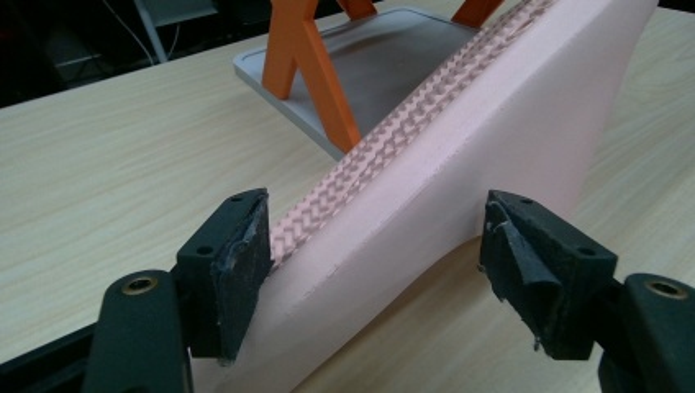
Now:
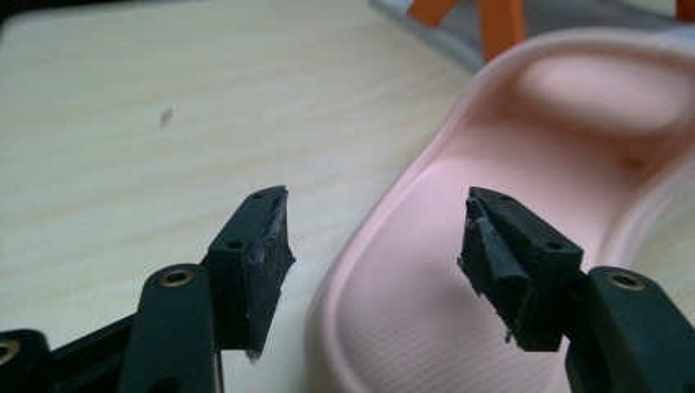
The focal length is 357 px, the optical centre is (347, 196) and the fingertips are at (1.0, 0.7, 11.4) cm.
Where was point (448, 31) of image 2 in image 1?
[297, 103]
